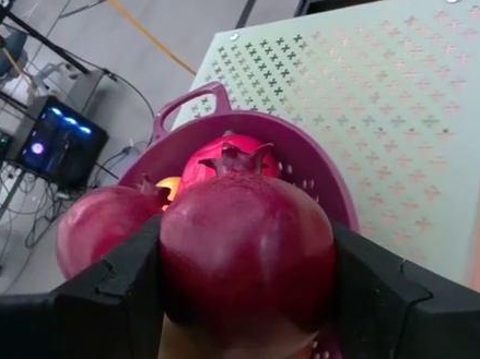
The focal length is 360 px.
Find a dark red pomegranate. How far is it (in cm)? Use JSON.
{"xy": [109, 213], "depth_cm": 12.4}
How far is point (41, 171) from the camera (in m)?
2.132
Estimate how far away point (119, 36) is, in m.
3.008
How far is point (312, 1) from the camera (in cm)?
48.1
